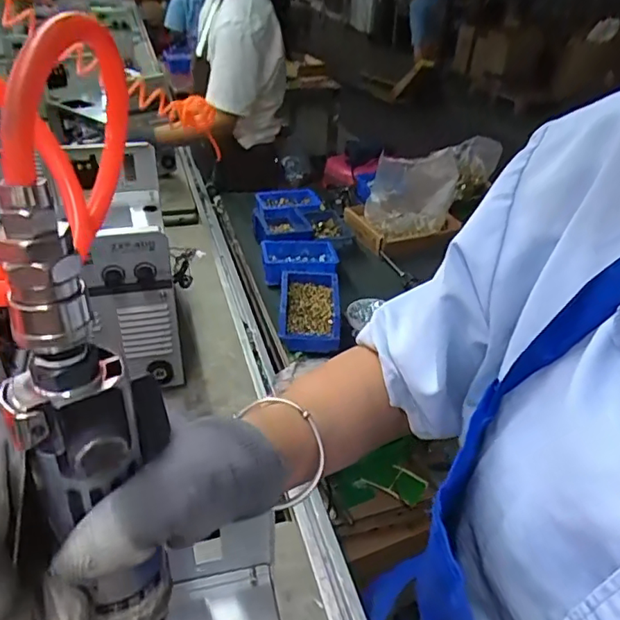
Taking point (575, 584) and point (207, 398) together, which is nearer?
point (575, 584)

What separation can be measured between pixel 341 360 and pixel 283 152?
2475 millimetres

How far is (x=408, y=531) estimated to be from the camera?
1.191 meters

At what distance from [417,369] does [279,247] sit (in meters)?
0.826

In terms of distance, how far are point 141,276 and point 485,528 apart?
1.807 ft

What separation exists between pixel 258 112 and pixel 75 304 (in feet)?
4.786

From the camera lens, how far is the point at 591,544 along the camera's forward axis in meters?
0.220

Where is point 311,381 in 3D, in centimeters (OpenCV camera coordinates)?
(0.1, 4.6, 35.7)

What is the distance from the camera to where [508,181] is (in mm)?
278

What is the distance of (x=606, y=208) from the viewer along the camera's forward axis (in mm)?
237

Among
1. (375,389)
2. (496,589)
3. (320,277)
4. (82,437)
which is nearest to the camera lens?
(82,437)

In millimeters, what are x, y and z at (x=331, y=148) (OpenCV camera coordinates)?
(108, -826, 2812)

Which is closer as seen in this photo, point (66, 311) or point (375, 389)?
point (66, 311)

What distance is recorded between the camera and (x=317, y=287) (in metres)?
0.994

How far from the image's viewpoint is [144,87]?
4.251 ft

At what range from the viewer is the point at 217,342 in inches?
38.30

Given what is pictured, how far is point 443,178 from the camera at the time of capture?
1248 mm

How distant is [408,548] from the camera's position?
119.8 centimetres

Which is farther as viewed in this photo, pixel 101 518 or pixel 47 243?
pixel 101 518

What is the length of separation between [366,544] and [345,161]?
1760mm

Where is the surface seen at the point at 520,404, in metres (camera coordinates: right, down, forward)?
(0.107, 0.048, 0.278)

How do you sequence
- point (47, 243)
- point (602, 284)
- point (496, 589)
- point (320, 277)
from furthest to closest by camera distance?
point (320, 277) → point (496, 589) → point (602, 284) → point (47, 243)

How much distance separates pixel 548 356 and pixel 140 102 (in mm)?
1239
